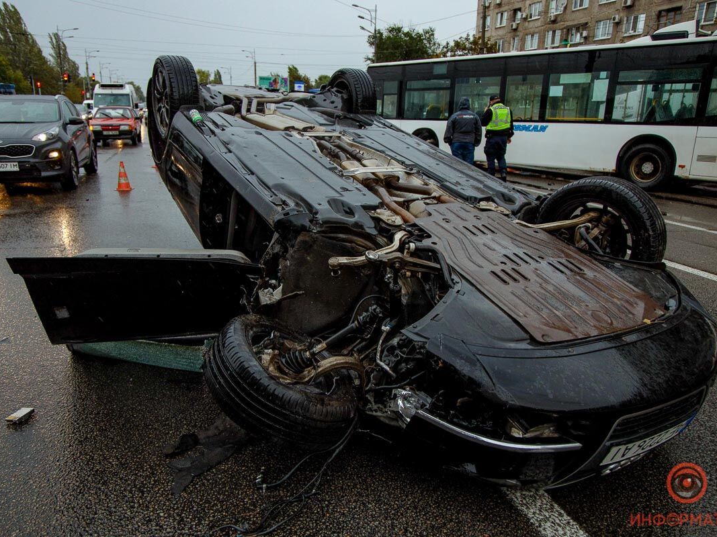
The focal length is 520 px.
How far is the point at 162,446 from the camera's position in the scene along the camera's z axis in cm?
239

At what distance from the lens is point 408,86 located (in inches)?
560

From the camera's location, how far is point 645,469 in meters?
2.32

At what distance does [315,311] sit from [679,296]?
5.84 feet

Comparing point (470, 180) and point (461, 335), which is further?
point (470, 180)

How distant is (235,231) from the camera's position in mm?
3421

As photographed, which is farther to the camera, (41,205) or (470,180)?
(41,205)

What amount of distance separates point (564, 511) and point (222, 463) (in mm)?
1432

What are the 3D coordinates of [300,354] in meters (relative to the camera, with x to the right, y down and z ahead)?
(-0.25, 0.37, 2.28)

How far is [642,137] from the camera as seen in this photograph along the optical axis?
34.7 feet

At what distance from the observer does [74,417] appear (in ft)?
8.53

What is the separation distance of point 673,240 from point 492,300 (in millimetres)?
5350

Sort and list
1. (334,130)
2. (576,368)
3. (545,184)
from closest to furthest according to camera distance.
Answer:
(576,368)
(334,130)
(545,184)

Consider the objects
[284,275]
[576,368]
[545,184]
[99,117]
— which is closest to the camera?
[576,368]

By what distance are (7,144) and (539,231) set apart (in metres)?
7.92

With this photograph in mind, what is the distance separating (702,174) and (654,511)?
984 centimetres

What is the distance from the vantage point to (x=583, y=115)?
11.3m

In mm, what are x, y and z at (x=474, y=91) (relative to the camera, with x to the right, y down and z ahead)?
(2923, -4450, 13134)

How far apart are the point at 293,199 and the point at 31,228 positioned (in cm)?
499

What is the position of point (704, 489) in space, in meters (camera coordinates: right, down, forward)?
(1.46, 0.93, 2.21)

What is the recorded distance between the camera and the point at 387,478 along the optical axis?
2.23 metres

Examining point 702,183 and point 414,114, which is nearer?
point 702,183

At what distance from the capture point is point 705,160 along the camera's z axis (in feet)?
32.5
